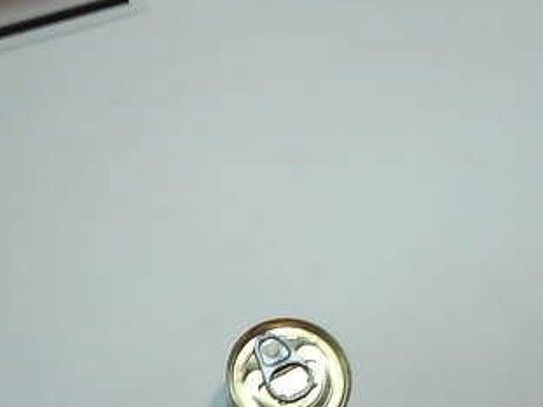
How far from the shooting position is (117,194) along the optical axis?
503 millimetres

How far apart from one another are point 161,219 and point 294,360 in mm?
167

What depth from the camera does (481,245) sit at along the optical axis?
48.8 cm

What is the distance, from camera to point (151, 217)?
0.493 metres

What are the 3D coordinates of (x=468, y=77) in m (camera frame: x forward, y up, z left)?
(0.574, 0.090, -0.140)

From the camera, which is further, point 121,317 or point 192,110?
point 192,110

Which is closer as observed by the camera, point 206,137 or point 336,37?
point 206,137

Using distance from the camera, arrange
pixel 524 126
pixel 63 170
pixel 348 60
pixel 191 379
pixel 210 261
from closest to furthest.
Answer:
pixel 191 379 < pixel 210 261 < pixel 63 170 < pixel 524 126 < pixel 348 60

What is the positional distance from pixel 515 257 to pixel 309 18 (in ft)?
0.801

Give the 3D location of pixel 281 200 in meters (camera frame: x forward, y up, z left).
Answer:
(0.504, 0.002, -0.007)

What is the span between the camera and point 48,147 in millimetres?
524

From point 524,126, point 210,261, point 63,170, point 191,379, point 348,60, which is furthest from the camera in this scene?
point 348,60

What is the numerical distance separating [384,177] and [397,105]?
66mm

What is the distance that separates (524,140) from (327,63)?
14.5 centimetres

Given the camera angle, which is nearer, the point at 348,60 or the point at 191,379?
the point at 191,379

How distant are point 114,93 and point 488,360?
301 millimetres

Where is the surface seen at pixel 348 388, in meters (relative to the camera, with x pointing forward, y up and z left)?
(0.351, -0.079, -0.032)

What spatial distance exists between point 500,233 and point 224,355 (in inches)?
7.23

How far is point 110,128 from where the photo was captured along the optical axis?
53.6 cm

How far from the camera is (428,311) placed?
0.460 metres

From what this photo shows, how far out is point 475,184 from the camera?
1.692 feet

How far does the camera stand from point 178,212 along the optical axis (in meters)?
0.495

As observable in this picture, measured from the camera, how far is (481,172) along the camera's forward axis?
52.2 cm
